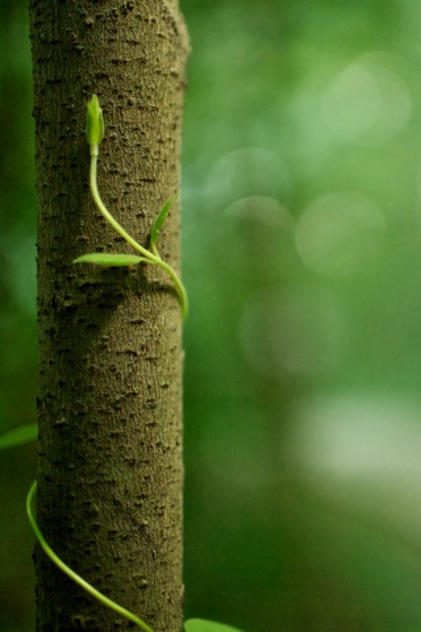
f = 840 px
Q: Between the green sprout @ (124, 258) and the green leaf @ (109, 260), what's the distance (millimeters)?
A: 7 millimeters.
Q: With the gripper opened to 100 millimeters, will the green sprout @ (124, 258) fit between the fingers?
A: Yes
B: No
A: A
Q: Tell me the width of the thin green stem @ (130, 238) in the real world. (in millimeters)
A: 3 millimeters.
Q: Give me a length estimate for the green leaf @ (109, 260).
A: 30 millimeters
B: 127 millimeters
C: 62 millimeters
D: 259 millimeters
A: A
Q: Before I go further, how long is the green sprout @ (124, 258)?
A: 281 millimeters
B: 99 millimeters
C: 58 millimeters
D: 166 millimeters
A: B
